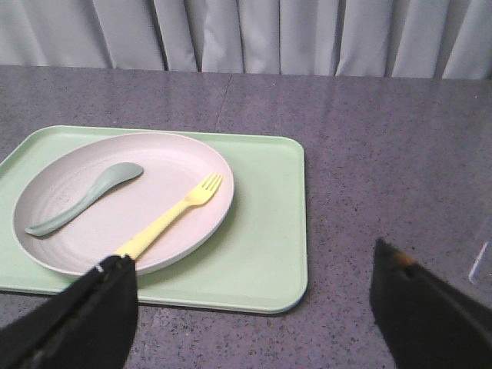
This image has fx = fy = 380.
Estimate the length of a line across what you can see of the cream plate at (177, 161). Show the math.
Actual size ~ 21.8 cm
Edges: (15, 207), (231, 200)
Size in pixels = sqrt((231 - 15)**2 + (207 - 200)**2) = 216 px
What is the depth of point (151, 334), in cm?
31.2
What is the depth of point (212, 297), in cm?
33.5
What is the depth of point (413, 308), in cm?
8.9
